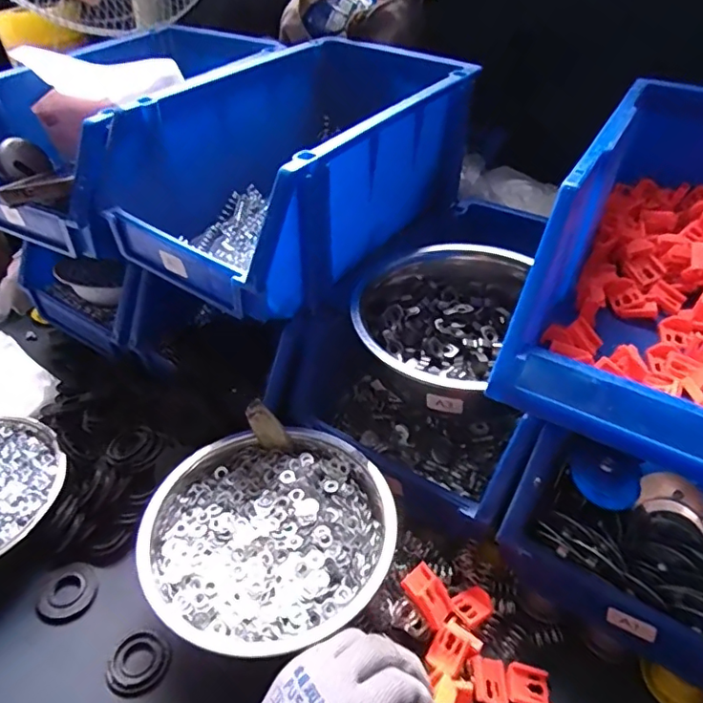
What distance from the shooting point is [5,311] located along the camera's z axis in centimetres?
73.0

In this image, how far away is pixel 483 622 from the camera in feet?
1.346

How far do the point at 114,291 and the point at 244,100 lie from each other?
0.848ft

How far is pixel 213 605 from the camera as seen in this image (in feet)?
1.223

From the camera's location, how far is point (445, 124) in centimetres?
54.9

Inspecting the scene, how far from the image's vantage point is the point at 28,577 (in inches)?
18.01

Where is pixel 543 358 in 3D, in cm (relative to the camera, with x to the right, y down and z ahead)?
(12.5, 0.5, 35.1)

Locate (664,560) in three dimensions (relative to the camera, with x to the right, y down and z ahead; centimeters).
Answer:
(20.8, 13.9, 36.0)

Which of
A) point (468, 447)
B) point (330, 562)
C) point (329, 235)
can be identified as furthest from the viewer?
point (468, 447)

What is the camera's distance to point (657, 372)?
404 millimetres

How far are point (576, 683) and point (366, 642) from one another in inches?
7.20

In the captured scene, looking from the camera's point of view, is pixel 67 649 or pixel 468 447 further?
pixel 468 447

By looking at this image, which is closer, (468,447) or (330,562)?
(330,562)

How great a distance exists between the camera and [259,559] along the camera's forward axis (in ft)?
1.309

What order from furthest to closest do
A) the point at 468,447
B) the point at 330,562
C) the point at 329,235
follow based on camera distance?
the point at 468,447 > the point at 329,235 > the point at 330,562

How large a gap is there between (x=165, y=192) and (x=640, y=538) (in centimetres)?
52.1

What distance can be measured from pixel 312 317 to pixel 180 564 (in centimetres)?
22.2

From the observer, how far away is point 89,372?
23.77 inches

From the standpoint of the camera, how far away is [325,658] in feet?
1.030

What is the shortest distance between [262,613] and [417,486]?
6.04 inches

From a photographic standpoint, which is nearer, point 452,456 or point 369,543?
point 369,543

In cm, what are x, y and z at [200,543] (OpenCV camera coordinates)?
(-11.5, 14.5, 41.1)

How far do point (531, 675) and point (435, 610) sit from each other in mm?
79
